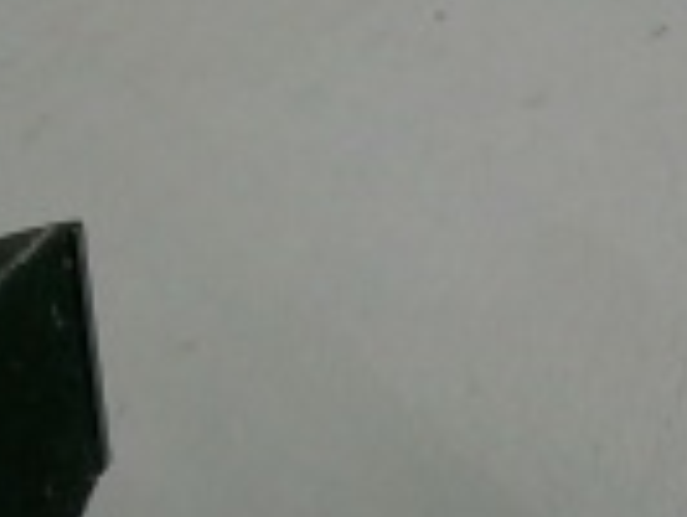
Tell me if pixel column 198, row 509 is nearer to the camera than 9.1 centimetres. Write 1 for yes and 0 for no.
0

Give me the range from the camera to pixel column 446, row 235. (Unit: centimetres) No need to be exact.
19 centimetres or so.

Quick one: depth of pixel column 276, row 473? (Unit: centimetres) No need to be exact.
Roughly 16 centimetres from the viewpoint.

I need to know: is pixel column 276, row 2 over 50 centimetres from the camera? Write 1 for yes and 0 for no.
0

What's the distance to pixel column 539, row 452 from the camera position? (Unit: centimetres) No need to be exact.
It's roughly 16 centimetres from the lens.

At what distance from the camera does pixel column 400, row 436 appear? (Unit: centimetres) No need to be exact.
I'd estimate 17 centimetres.

